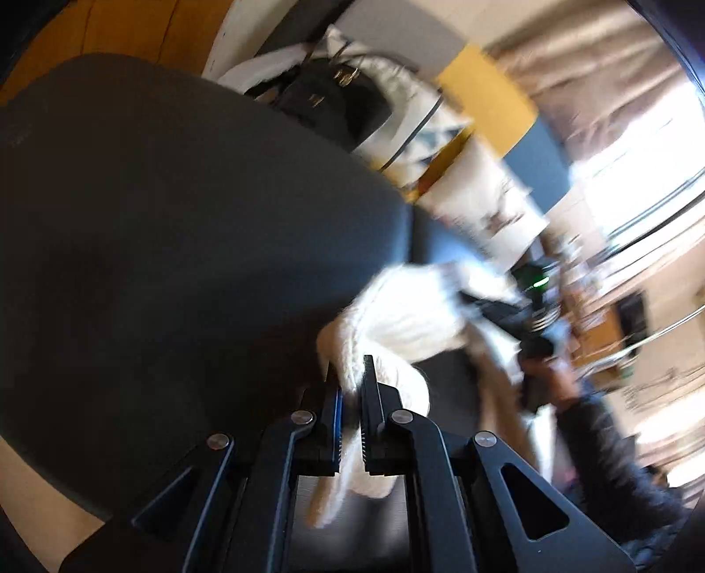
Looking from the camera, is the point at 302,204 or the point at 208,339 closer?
the point at 208,339

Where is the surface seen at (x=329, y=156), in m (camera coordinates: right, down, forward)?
(-0.028, -0.224, 0.399)

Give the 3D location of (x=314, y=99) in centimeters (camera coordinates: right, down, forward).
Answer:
(-8.1, -48.9, 55.0)

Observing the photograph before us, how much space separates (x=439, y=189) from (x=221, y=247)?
76.4cm

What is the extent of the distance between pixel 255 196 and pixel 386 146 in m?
0.557

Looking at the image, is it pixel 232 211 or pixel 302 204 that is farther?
pixel 302 204

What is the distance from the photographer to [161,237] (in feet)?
0.690

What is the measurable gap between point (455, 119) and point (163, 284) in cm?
82.2

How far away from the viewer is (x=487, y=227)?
838 mm

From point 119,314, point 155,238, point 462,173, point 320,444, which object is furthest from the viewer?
point 462,173

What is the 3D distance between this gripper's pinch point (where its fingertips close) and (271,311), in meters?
0.136

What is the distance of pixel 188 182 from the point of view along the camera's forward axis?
24.7cm

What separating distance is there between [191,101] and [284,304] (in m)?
0.362

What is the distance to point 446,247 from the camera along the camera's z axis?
0.481 metres

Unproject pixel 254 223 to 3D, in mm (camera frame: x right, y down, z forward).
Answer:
(-101, -77, 275)

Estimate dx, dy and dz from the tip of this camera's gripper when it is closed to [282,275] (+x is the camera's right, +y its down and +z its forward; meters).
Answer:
(-0.065, -0.054, 0.138)

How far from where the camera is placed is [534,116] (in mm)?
645

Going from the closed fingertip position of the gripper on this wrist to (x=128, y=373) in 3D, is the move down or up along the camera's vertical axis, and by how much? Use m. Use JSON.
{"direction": "down", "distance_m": 0.028}

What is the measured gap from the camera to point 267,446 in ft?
0.211

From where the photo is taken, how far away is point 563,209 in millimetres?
1083

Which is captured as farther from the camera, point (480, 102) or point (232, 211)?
point (480, 102)

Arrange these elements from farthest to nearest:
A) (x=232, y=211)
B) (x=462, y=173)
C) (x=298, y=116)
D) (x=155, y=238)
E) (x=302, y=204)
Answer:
1. (x=462, y=173)
2. (x=298, y=116)
3. (x=302, y=204)
4. (x=232, y=211)
5. (x=155, y=238)

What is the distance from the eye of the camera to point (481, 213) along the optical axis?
80.7cm

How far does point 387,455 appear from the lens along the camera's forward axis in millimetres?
68

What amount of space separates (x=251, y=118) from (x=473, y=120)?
0.724 meters

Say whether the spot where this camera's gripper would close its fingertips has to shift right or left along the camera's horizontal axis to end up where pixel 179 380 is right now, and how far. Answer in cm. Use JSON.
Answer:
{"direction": "left", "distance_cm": 13.3}

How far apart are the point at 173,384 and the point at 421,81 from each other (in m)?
0.873
